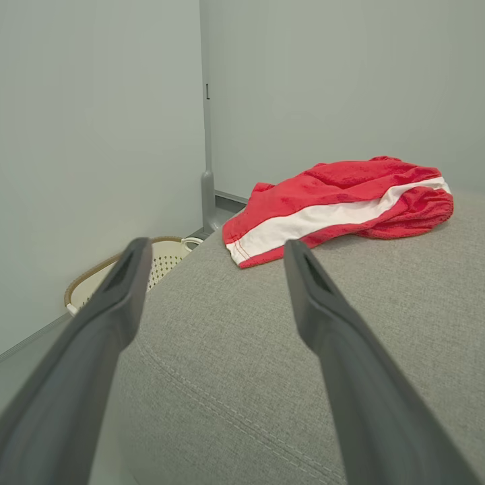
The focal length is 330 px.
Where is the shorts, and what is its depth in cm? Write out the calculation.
Pixel: (339, 205)
Opposite edges: (222, 227), (447, 184)
Size in pixels = √((447 - 222)² + (227 - 184)²) = 229 px
True size ≈ 27.6 cm
Distance = focal length · true size / size in pixels = 330 · 27.6 / 229 = 39.8 cm
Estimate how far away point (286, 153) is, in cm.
95.4
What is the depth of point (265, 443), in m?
0.235
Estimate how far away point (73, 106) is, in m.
0.553
